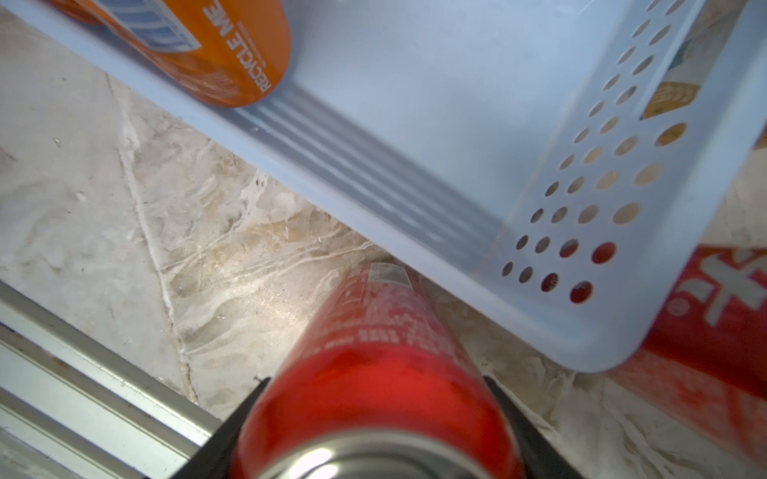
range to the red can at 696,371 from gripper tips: 99 mm
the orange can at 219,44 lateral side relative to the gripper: left
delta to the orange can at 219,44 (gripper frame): 62 mm left / 104 mm up / 61 mm forward
